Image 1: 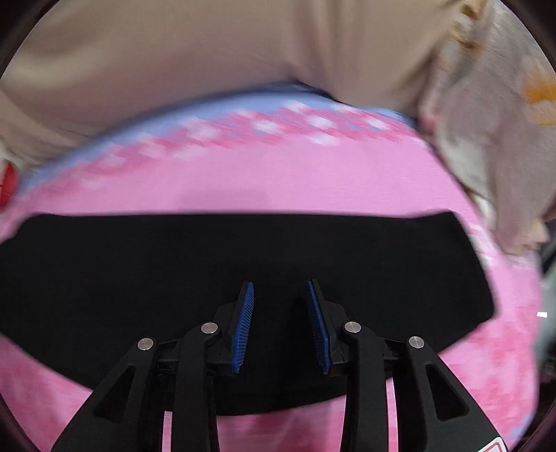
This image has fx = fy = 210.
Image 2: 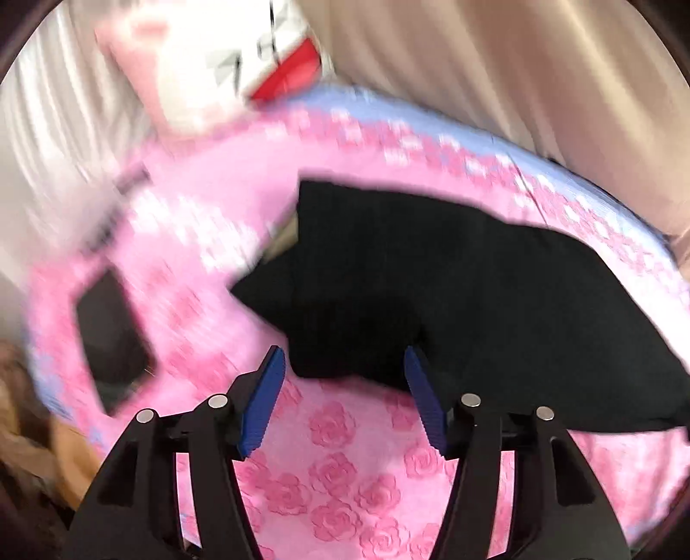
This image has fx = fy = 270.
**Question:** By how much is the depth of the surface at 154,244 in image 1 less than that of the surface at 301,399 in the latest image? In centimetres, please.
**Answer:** 2.6cm

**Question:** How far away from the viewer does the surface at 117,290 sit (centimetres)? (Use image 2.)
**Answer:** Approximately 18.8cm

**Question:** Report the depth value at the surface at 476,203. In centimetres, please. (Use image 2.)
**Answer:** Approximately 28.5cm

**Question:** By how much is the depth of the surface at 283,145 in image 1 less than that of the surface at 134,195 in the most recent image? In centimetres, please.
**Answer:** 5.6cm

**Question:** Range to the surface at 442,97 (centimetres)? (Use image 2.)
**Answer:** Approximately 37.8cm

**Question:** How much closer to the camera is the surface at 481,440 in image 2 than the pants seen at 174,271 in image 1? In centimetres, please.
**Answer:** 7.3cm

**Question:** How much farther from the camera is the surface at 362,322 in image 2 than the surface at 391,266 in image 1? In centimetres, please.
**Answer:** 3.7cm

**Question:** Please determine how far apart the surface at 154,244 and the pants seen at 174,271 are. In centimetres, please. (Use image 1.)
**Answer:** Approximately 3.1cm

